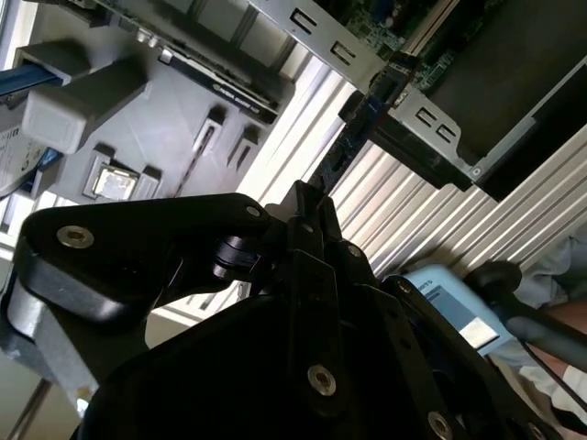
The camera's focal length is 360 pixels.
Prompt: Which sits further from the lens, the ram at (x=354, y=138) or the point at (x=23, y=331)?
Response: The ram at (x=354, y=138) is farther.

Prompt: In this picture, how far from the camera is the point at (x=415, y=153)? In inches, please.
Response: 8.5 inches or so.

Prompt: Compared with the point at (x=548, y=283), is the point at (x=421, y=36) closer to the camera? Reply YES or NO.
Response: YES

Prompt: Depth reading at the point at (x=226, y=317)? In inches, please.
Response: Close to 3.0 inches.

